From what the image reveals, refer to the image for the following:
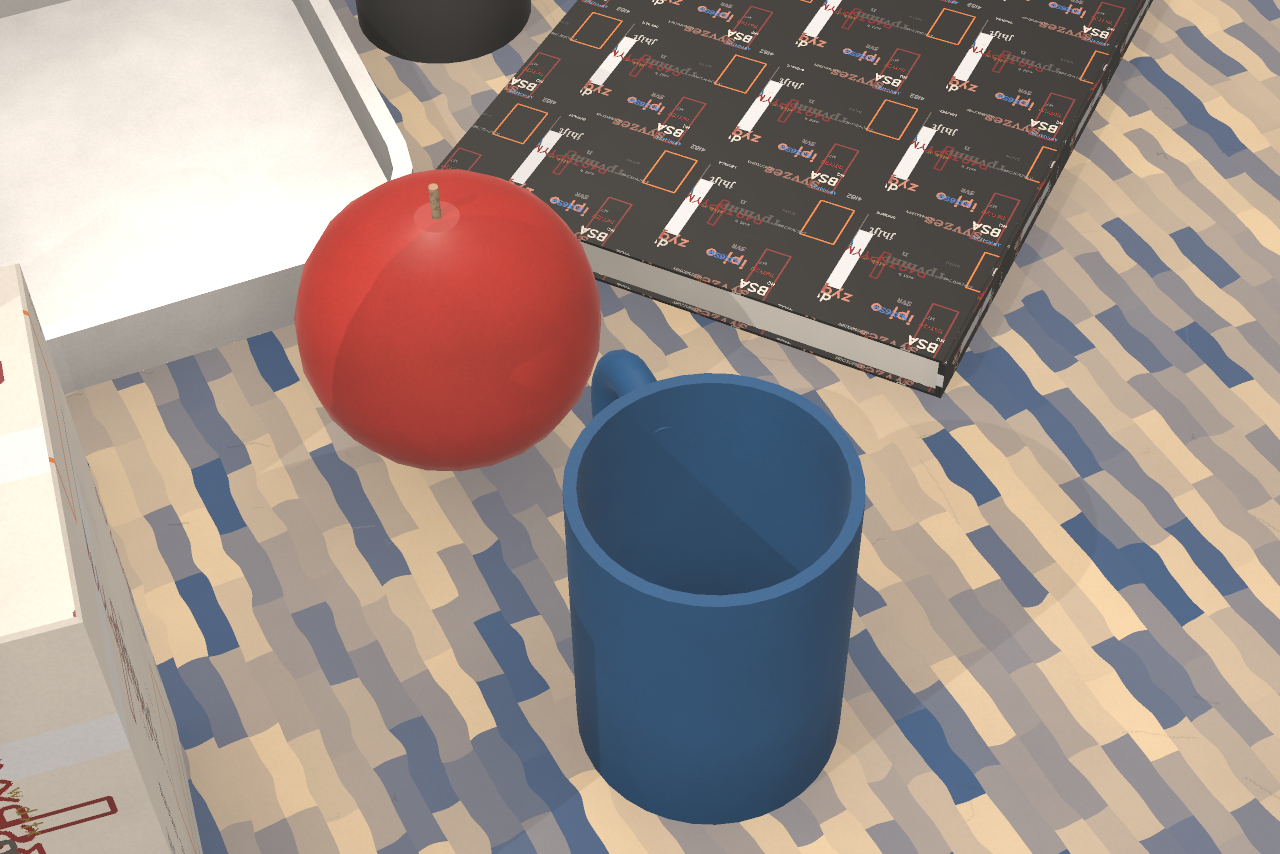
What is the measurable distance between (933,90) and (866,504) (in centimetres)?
16.1

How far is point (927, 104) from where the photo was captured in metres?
0.63

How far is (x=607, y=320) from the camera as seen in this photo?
0.59 meters

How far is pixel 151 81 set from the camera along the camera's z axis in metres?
0.66

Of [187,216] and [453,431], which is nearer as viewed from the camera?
[453,431]

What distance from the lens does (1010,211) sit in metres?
0.60

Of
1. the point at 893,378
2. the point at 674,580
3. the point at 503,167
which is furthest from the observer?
the point at 503,167

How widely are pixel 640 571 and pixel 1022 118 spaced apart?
0.720 feet

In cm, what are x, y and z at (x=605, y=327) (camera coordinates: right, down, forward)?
(-1.0, -2.9, 58.9)

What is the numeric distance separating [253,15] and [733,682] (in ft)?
1.16

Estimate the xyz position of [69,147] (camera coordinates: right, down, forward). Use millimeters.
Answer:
(-183, -90, 641)

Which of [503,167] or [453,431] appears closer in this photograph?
[453,431]

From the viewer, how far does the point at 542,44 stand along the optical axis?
2.144ft

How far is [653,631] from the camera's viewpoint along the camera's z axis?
42.4cm

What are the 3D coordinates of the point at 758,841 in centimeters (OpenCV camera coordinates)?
(2.8, 9.9, 47.6)

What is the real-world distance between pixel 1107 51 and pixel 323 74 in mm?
257

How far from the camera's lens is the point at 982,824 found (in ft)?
1.57

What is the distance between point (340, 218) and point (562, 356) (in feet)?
0.23

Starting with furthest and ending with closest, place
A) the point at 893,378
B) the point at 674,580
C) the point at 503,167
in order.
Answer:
the point at 503,167, the point at 893,378, the point at 674,580

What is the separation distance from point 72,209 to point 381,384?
0.17m

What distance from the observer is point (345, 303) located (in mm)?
506

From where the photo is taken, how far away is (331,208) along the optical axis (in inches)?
24.41

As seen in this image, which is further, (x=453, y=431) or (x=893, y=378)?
(x=893, y=378)
